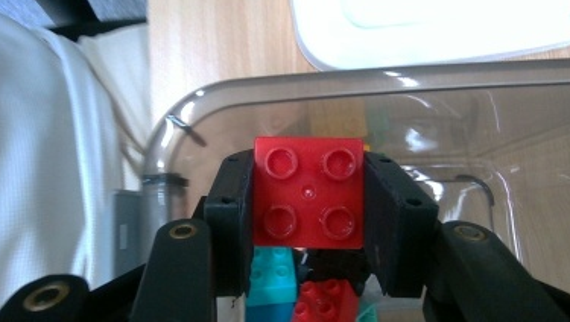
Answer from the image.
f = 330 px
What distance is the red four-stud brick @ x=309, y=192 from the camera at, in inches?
4.1 in

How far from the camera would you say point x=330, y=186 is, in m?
0.103 m

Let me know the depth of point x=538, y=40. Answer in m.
0.266 m

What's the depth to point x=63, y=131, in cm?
25.3 cm

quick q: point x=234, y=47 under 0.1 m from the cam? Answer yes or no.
no

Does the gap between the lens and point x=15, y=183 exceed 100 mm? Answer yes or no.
yes

